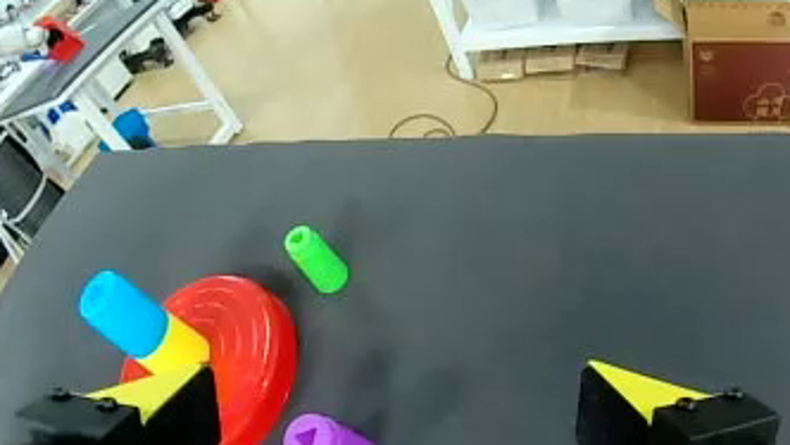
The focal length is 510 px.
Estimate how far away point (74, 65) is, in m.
1.601
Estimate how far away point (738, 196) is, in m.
0.302
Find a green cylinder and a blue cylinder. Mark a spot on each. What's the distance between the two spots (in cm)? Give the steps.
Green cylinder: pixel (308, 248), depth ≈ 35.1 cm
Blue cylinder: pixel (117, 308), depth ≈ 29.3 cm
Offset in the image plane ≈ 13.2 cm
Depth offset = 35.1 - 29.3 = 5.8 cm
Total distance = √(offset in the image plane² + depth offset²) = √(13.2² + 5.8²) = 14.4 cm
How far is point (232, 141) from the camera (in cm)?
216.2
